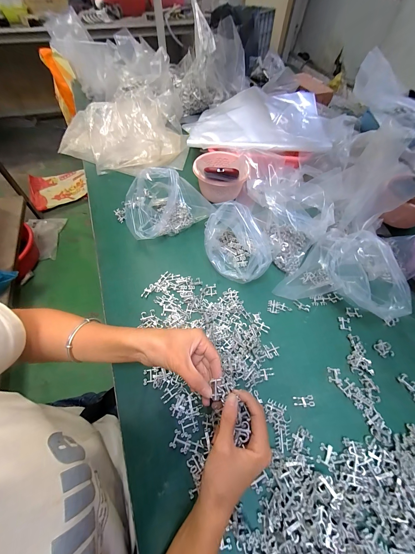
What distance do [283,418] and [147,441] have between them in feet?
0.684

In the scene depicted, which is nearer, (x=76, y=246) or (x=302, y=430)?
(x=302, y=430)

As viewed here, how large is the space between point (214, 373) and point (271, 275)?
0.924 feet

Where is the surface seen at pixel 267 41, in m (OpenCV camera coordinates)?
(0.441, -1.720, 1.635)

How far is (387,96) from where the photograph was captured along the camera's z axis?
58.1 cm

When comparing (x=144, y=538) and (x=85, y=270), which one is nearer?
(x=144, y=538)

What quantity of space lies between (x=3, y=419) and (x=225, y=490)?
8.57 inches

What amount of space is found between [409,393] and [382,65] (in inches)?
30.05

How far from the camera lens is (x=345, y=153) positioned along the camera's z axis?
59.1 cm

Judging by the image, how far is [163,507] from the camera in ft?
0.947

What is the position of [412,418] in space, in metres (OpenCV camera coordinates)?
(0.325, 0.225, 0.354)

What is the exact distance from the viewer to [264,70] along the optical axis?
43.05 inches

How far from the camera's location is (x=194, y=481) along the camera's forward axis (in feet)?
0.981

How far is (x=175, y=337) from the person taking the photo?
0.280 m

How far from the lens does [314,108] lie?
0.706m

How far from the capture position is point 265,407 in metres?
0.354

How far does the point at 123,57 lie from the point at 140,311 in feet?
3.591

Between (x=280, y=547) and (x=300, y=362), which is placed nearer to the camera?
(x=280, y=547)

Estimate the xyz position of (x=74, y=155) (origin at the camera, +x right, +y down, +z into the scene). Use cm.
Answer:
(-44.5, -40.6, 74.5)

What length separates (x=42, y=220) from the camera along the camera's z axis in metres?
1.569

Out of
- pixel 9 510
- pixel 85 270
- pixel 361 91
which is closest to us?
pixel 9 510

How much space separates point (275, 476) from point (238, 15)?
1.396 meters

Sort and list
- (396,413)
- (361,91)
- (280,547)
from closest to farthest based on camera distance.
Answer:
(280,547) → (396,413) → (361,91)
